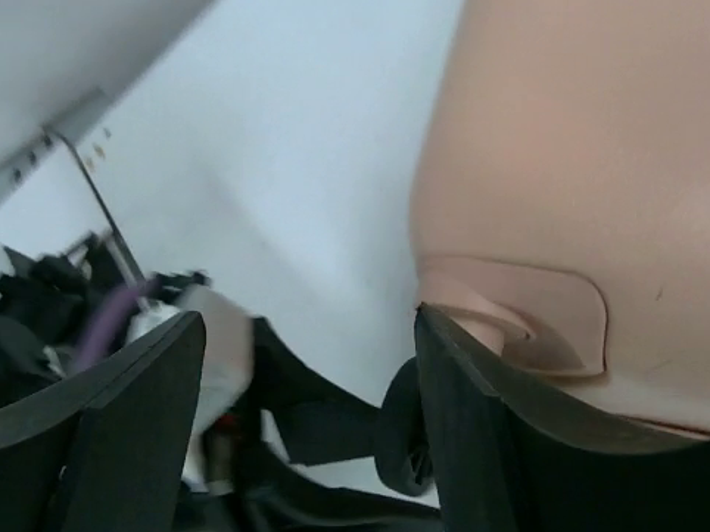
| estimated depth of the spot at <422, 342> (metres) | 0.141 |
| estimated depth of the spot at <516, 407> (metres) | 0.085 |
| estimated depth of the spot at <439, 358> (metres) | 0.117 |
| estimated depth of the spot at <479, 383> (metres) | 0.095 |
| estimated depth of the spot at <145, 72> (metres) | 0.750 |
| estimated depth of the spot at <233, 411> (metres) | 0.246 |
